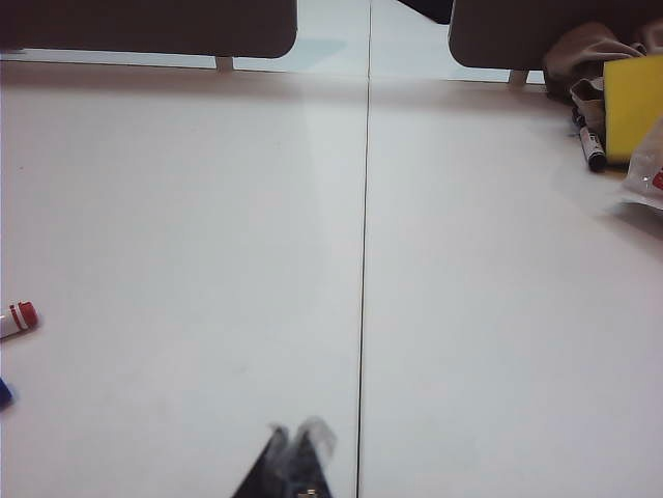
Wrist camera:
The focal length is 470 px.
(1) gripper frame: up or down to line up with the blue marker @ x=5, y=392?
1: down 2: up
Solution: 1
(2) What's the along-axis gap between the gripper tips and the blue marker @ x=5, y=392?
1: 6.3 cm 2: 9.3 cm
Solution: 2
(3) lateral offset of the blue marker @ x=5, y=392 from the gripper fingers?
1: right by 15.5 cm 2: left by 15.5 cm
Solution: 2
